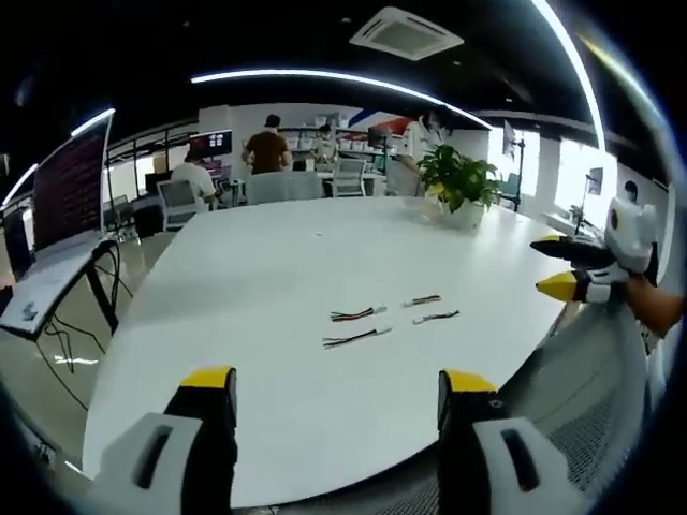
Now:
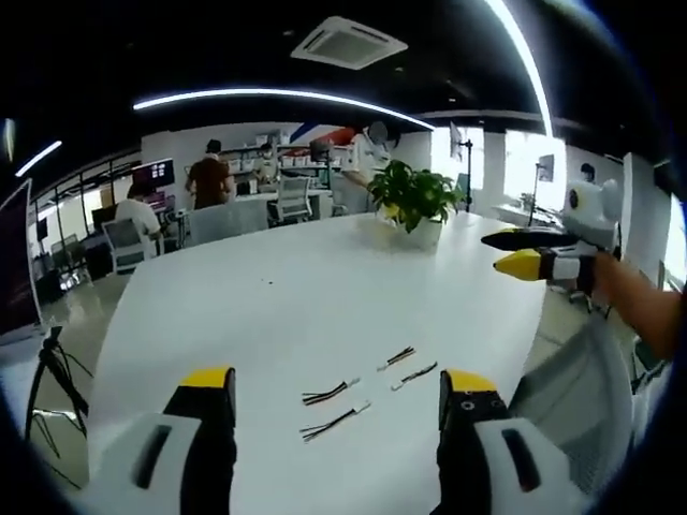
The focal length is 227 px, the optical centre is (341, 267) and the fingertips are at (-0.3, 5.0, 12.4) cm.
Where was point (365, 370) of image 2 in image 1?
[392, 303]
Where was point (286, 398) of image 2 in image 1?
[313, 317]
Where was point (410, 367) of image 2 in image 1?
[433, 310]
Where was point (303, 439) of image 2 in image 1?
[324, 346]
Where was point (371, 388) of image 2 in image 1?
[395, 318]
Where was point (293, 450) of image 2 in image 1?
[312, 354]
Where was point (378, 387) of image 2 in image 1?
[401, 319]
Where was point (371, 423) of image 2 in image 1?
[391, 344]
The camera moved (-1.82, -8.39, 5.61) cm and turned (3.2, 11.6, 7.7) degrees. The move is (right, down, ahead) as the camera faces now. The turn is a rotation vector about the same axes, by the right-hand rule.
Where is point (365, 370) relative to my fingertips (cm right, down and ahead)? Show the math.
In image 1: (392, 303)
Lens distortion: too large to triangulate
Depth by eye: about 33.0 cm
Right of the camera: about 3.9 cm
Down from the camera: about 16.2 cm
Offset = (right, down, depth) - fingertips = (3.9, 16.2, 33.0) - (-0.3, 5.0, 12.4) = (4.2, 11.2, 20.6) cm
Between the fingers? no
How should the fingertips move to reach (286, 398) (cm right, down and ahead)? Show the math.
In image 1: (313, 317)
Lens distortion: too large to triangulate
Depth by eye: about 27.7 cm
Right of the camera: about -7.8 cm
Down from the camera: about 18.7 cm
Offset = (right, down, depth) - fingertips = (-7.8, 18.7, 27.7) - (-0.3, 5.0, 12.4) = (-7.5, 13.7, 15.3) cm
Between the fingers? no
